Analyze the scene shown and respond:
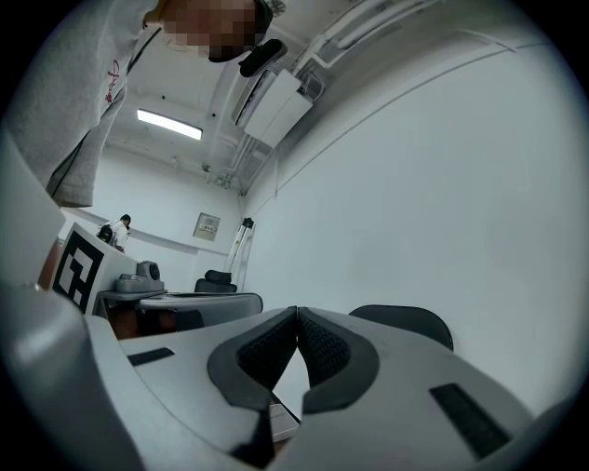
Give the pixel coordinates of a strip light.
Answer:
(169, 123)

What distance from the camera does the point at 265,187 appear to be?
227.3 cm

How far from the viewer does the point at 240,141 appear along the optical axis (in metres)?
2.215

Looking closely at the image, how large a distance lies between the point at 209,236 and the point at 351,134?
10.117 ft

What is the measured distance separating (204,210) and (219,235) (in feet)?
2.190

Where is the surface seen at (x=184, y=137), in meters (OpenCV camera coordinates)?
(-2.198, -1.972, 2.069)

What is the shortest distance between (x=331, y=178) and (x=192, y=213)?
308.1 cm

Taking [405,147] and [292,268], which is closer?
[405,147]

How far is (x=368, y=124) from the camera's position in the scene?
2.517 ft

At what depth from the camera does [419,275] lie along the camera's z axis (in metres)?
0.400

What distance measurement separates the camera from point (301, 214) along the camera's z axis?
1172mm

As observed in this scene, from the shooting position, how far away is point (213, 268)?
2.716 m

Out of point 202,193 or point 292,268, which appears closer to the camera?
point 292,268

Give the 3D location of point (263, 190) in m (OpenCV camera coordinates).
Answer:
(-0.524, -0.770, 2.318)

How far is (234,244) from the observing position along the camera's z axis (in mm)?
1971

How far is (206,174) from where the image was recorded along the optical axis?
9.632 feet

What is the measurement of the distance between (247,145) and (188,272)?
2.732 metres

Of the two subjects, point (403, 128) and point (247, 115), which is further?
point (247, 115)
